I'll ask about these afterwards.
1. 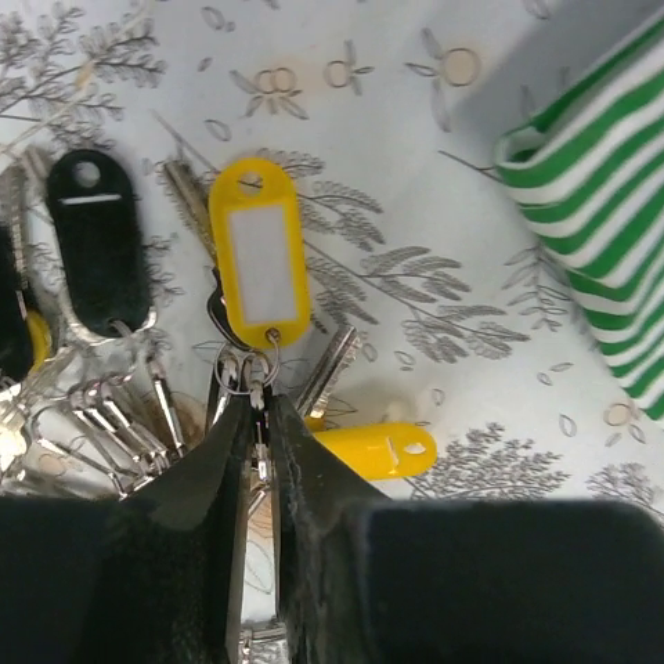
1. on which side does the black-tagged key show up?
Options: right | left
left
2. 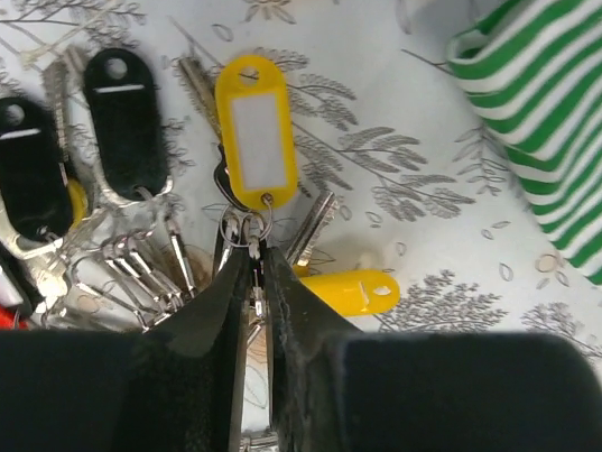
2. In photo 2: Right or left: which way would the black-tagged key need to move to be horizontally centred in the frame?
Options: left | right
right
